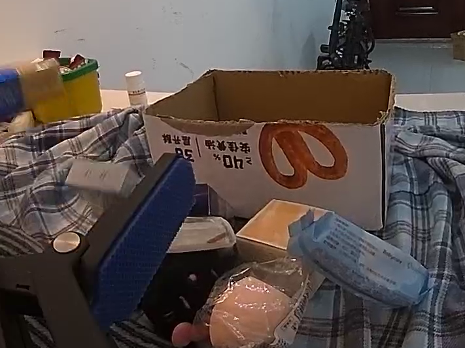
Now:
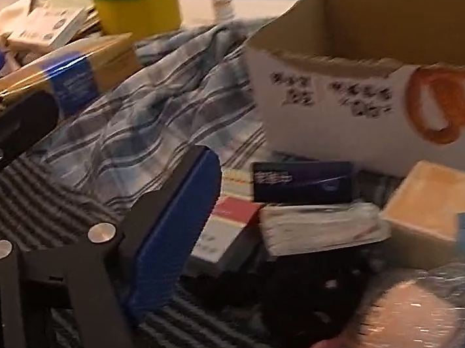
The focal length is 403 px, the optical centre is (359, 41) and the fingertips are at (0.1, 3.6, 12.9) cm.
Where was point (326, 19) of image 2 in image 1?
[215, 99]
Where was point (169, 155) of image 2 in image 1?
[84, 207]
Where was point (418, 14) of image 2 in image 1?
[288, 91]
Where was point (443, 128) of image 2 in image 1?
[293, 174]
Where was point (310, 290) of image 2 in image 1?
[177, 281]
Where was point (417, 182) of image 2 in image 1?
[269, 212]
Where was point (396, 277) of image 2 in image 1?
[239, 271]
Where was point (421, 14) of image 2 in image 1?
[291, 91]
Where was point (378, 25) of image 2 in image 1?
[255, 101]
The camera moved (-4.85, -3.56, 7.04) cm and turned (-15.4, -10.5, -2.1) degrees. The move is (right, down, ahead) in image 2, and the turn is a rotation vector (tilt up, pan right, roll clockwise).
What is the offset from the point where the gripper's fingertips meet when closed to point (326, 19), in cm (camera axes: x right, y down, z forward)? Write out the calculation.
Same point in image 1: (215, 99)
Lens distortion: too large to triangulate
Depth ≈ 38.8 cm
Right of the camera = (x - centre x) × depth / focal length = (326 - 359) × 38.8 / 403 = -3.2 cm
Down from the camera = (y - centre y) × depth / focal length = (19 - 41) × 38.8 / 403 = -2.1 cm
Offset = (right, down, depth) - fingertips = (-3.2, -2.1, 38.8) - (0.1, 3.6, 12.9) = (-3.3, -5.7, 25.9) cm
Between the fingers? no
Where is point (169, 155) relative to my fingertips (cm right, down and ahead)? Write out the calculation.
Same point in image 1: (84, 207)
Lens distortion: too large to triangulate
Depth ≈ 30.0 cm
Right of the camera ≈ -15.8 cm
Down from the camera ≈ 9.5 cm
Offset = (right, down, depth) - fingertips = (-15.8, 9.5, 30.0) - (0.1, 3.6, 12.9) = (-15.9, 5.9, 17.1) cm
Between the fingers? no
